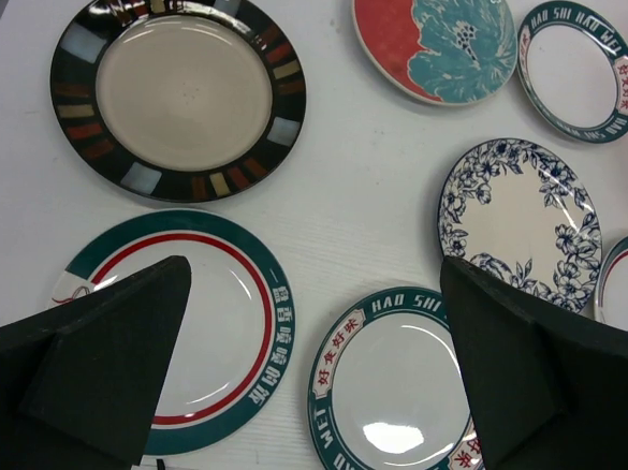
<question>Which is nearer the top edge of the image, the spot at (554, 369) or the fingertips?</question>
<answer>the fingertips</answer>
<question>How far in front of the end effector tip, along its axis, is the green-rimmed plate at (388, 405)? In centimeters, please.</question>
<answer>roughly 3.0 cm</answer>
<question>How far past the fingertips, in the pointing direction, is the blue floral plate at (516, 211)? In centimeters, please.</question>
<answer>roughly 22.6 cm</answer>
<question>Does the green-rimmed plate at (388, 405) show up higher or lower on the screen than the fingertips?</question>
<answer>lower</answer>
